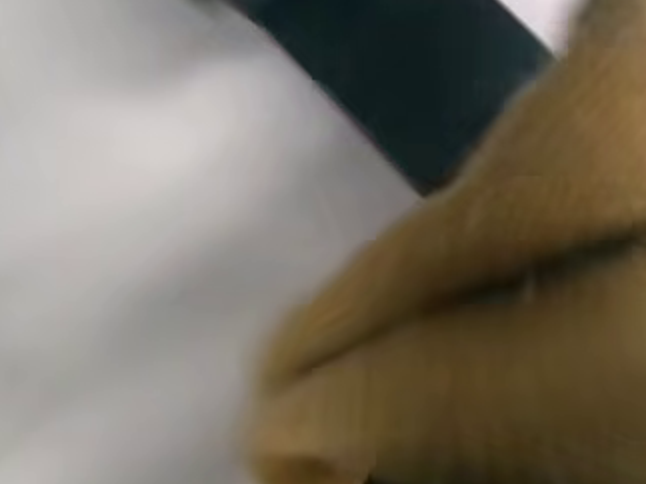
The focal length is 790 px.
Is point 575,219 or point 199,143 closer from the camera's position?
point 575,219

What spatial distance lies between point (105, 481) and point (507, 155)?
0.096m

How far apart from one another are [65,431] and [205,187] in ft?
0.163

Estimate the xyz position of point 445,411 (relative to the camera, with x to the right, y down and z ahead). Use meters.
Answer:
(0.010, 0.013, 0.061)

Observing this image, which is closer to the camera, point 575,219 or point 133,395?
point 575,219

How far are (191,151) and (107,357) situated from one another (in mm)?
42

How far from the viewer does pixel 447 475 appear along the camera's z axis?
61 mm

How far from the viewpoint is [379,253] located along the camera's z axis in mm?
71

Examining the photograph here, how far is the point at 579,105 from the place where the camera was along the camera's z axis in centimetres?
6.0

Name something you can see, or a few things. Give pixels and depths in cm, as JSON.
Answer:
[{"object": "mustard sock", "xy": [603, 333], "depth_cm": 5.7}]

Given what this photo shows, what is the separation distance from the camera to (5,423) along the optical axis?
0.442 feet

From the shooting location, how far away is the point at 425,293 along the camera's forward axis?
6.5 centimetres

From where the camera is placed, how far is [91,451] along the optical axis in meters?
0.132

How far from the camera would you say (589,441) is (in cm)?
5.8

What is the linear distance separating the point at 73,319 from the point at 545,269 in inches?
4.08

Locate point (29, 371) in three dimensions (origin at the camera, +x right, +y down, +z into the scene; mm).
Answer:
(-49, 22, 139)

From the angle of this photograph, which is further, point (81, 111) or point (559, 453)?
point (81, 111)

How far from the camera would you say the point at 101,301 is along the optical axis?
145 millimetres
